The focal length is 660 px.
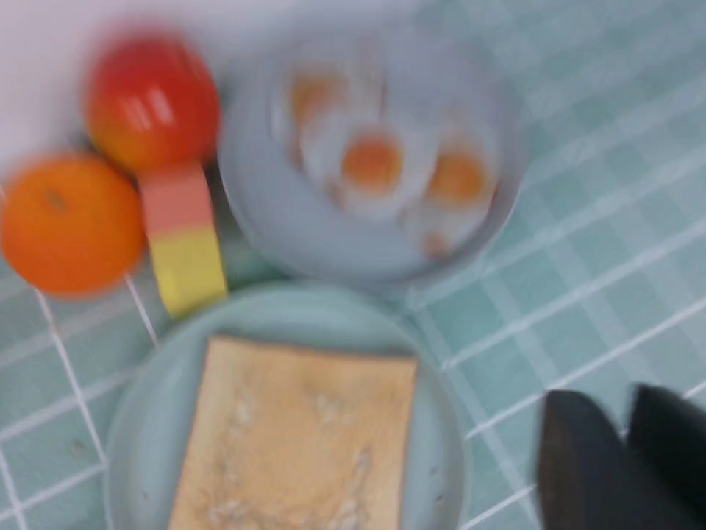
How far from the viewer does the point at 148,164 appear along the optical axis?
0.383 metres

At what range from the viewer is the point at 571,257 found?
0.429 m

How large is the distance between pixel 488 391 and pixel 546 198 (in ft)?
0.452

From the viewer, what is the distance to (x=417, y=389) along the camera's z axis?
39.1cm

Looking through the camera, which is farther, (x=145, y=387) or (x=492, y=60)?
(x=492, y=60)

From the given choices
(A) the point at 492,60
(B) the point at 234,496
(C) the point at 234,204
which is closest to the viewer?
(B) the point at 234,496

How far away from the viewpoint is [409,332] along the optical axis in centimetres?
39.2

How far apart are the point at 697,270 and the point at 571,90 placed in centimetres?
15.1

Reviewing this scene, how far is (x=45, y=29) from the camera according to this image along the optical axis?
0.375 metres

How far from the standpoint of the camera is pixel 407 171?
1.432 ft

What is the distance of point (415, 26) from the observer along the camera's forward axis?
1.601 feet

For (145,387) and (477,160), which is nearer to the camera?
(145,387)

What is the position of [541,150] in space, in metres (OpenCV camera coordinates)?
(0.129, -0.078, 0.457)

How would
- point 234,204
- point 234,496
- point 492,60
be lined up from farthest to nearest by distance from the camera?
point 492,60
point 234,204
point 234,496

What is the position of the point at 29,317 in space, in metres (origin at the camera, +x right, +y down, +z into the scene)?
(-0.192, 0.031, 0.395)

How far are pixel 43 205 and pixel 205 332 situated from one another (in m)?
0.109

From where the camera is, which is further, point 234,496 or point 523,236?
point 523,236

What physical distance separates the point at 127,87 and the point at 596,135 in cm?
30.7

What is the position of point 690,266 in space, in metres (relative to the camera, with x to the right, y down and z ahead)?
(0.217, 0.001, 0.431)

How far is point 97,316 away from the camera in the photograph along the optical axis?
0.396 metres

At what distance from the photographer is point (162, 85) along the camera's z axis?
36.5 cm

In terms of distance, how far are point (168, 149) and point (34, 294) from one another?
12.1cm

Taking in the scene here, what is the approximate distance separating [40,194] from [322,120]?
0.185m
